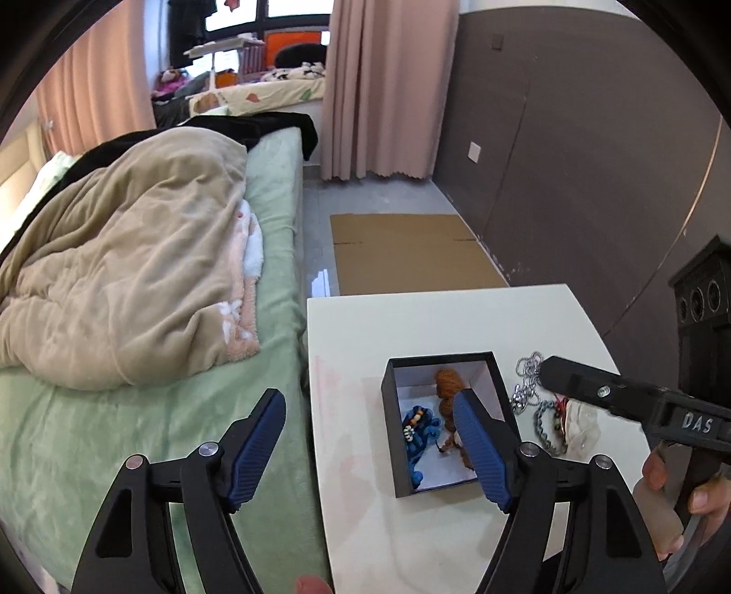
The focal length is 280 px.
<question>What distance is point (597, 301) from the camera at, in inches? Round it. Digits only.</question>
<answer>25</answer>
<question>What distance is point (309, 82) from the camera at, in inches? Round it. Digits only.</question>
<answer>44</answer>
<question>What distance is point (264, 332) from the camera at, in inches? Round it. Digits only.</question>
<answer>13</answer>
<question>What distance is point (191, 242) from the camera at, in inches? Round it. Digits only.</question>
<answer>14</answer>
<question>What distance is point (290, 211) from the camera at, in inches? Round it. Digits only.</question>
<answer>21</answer>
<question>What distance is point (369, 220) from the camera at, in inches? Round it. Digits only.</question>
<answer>52</answer>
